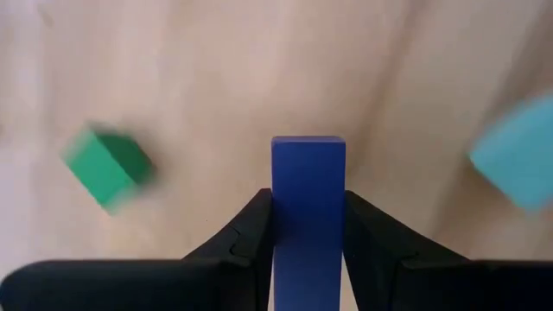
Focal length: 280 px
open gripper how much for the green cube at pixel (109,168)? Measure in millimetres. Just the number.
36
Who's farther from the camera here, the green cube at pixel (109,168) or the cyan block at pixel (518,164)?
green cube
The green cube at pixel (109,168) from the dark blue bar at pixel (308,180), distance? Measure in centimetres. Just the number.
11
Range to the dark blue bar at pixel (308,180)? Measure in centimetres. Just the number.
9
